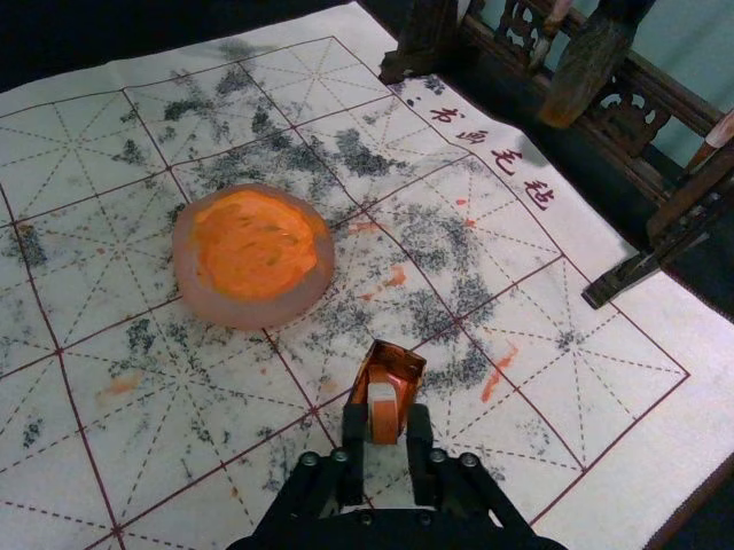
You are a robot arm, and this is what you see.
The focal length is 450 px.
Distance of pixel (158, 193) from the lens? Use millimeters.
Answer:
301 mm
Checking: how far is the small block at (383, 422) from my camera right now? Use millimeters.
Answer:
158 mm
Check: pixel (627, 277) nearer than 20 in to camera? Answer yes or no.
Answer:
yes
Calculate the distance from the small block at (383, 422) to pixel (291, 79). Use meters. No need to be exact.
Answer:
0.32 m
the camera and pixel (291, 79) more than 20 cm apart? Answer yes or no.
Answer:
yes
